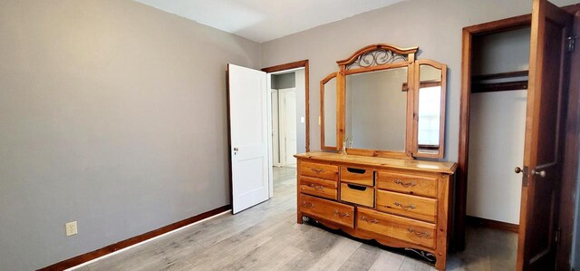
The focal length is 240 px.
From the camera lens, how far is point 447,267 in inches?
75.7

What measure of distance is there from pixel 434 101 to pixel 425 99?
0.26ft

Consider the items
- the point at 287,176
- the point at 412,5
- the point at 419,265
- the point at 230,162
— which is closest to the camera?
the point at 419,265

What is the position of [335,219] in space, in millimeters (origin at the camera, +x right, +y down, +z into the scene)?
(466, 857, 2422)

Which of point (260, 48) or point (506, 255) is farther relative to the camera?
point (260, 48)

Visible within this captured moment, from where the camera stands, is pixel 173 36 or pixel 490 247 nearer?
pixel 490 247

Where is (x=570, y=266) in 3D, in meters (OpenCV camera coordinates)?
(2.05, 0.96, 1.74)

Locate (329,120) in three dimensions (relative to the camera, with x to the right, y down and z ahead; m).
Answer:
(0.48, -0.18, 2.92)

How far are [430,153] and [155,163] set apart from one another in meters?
2.76

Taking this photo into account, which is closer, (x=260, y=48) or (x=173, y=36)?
(x=173, y=36)

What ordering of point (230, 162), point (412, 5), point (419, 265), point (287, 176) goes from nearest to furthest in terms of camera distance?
point (419, 265) < point (412, 5) < point (230, 162) < point (287, 176)

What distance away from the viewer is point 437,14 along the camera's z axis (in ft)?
7.16

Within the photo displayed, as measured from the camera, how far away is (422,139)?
7.52 ft

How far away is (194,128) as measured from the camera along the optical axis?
2.80 metres

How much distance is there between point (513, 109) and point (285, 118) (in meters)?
4.22

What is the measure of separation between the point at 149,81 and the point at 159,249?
1653 mm

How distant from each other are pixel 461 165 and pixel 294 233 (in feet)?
5.67

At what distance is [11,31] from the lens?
5.59ft

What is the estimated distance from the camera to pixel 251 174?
3.32 m

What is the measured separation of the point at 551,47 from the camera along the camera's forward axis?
156 centimetres

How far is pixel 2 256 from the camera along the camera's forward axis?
171 cm

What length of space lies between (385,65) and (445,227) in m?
1.58

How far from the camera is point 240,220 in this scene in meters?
2.90
